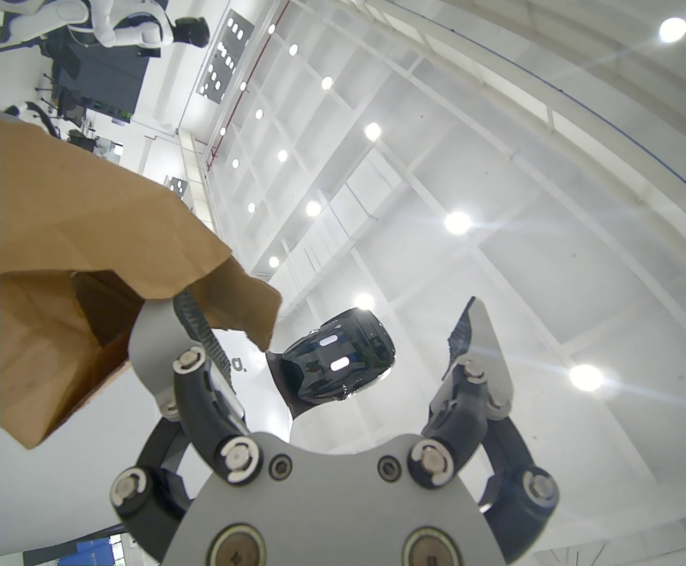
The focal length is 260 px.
[request] Depth check: which is nearer the camera, the surface at 286,391 or the surface at 143,481?
A) the surface at 143,481
B) the surface at 286,391
[reply] A
[request] For the surface at 373,74 and the surface at 575,186, which is farther from the camera?
A) the surface at 373,74
B) the surface at 575,186
[reply] A
[request] Compute the norm of the vector from the surface at 173,378 to the surface at 373,74.
A) 12904 millimetres
B) 6245 millimetres
[reply] B
[request] How far is the surface at 226,344 from where the picture was taken?
A) 345 millimetres
B) 186 millimetres
[reply] A
